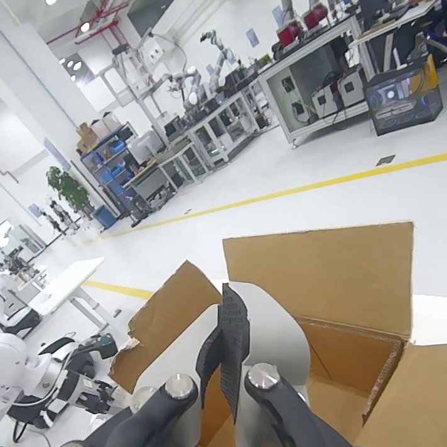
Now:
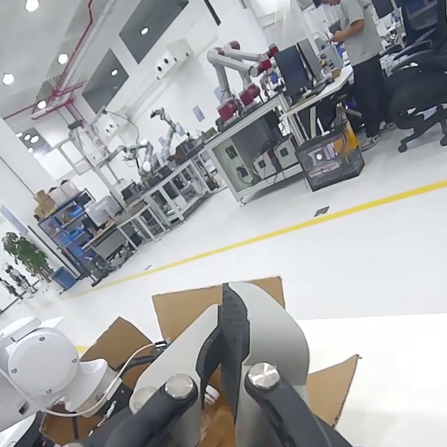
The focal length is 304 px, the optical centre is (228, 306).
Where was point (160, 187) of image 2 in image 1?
[205, 123]
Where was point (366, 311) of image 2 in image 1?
[424, 279]
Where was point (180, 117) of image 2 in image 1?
[232, 41]
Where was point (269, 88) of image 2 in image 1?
[338, 9]
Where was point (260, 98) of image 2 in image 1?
[327, 21]
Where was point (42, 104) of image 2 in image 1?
[86, 26]
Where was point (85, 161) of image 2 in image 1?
[128, 91]
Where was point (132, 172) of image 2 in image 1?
[176, 105]
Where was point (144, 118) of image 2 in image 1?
[192, 43]
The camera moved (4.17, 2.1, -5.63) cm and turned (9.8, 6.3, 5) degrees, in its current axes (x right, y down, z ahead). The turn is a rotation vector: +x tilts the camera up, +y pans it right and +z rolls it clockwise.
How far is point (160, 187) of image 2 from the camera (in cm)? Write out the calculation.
In image 1: (205, 123)
Lens distortion: too large to triangulate
Depth ≈ 504.7 cm
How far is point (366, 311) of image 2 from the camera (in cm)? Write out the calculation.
In image 1: (424, 279)
Lens distortion: too large to triangulate
Depth ≈ 143.2 cm
